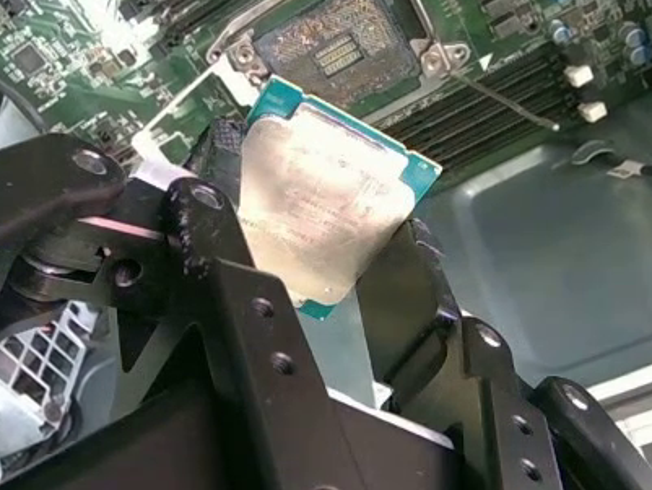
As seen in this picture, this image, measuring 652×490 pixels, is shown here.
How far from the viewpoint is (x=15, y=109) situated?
30.9 cm

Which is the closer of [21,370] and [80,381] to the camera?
[21,370]

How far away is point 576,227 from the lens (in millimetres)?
280

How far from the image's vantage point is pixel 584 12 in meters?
0.287

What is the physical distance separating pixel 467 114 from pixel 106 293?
0.237 metres

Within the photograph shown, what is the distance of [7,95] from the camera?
285 mm

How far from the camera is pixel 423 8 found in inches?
10.92

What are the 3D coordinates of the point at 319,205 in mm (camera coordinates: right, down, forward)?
(-2, -9, 148)

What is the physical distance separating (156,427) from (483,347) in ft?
0.217

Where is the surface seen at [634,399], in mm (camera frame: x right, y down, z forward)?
(96, 48, 210)

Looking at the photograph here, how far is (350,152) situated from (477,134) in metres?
0.187

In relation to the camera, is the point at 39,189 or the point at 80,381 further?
the point at 80,381

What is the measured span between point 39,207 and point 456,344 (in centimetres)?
7.5

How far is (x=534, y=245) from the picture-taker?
0.283m

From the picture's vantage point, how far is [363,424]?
0.087 m

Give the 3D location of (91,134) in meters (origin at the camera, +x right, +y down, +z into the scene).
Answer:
(-0.115, -0.054, 0.307)

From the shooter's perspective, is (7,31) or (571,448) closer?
(571,448)

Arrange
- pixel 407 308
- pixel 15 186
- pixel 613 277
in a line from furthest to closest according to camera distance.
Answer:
pixel 613 277, pixel 407 308, pixel 15 186

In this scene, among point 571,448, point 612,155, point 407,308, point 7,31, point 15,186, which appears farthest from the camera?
point 612,155

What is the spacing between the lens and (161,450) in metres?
0.068

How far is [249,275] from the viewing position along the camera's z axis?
0.307 ft
